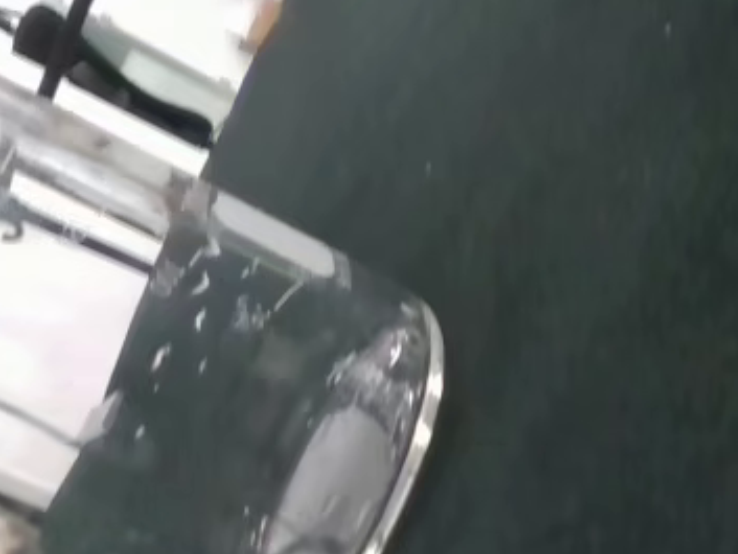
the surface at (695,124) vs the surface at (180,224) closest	The surface at (695,124)
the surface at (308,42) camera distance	48.1 cm
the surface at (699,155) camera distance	15.2 cm
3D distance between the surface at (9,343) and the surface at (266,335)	3.5 cm
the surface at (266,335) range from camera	18.7 cm
